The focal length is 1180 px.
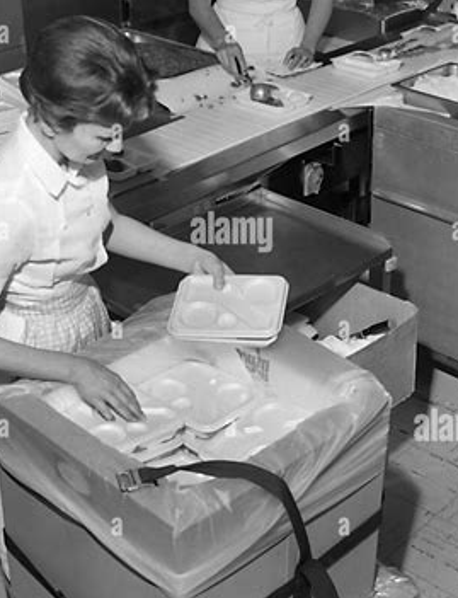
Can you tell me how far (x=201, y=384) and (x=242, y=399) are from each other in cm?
10

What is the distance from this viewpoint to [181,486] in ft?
5.96

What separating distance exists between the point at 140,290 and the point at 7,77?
922mm

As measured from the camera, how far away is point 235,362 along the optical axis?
2268mm

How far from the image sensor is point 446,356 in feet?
12.1

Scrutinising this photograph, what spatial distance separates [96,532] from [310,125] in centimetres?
181

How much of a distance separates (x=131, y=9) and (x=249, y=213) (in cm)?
254

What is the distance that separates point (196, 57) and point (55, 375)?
2014 millimetres

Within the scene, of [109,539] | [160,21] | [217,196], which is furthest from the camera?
[160,21]

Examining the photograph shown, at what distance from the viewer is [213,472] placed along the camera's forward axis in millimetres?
1811

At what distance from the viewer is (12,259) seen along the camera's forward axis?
2121mm

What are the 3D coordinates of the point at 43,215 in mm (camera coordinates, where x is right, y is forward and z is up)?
(-339, 2158, 152)

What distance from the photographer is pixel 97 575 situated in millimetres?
1961

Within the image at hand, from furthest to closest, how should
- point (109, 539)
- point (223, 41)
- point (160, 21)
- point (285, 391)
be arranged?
point (160, 21) > point (223, 41) > point (285, 391) > point (109, 539)

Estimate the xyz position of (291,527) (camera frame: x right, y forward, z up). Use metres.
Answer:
(0.10, 1.90, -0.37)

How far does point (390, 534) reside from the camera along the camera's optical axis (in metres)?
3.12

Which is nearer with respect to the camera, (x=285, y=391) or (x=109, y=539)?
(x=109, y=539)

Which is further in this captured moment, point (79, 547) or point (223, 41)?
point (223, 41)

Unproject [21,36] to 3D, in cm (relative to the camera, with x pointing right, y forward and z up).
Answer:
(-75, 425, 95)

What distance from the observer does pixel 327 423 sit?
6.48ft

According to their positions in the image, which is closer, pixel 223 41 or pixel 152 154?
pixel 152 154

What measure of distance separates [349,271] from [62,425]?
1.13m

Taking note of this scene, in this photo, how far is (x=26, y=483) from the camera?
6.70 feet
